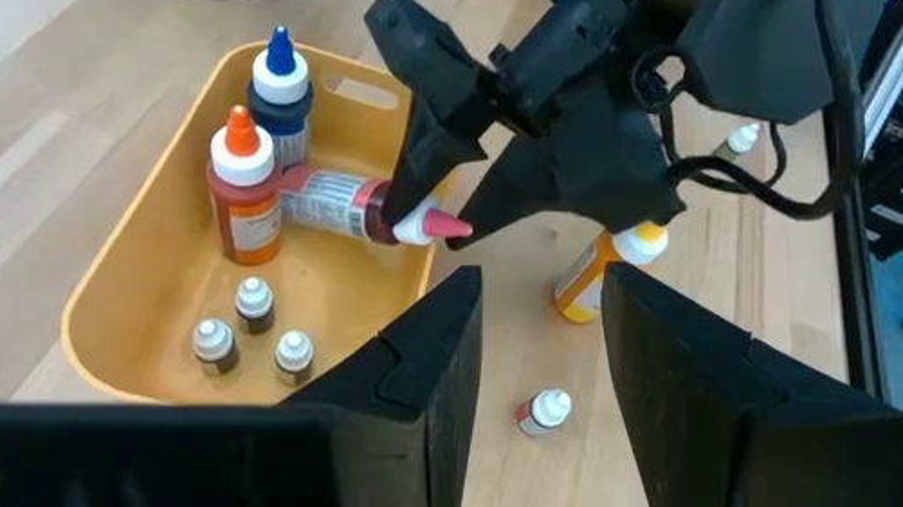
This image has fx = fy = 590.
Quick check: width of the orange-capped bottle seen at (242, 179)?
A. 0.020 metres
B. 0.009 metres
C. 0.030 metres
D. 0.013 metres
C
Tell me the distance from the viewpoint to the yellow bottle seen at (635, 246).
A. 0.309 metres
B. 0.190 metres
A
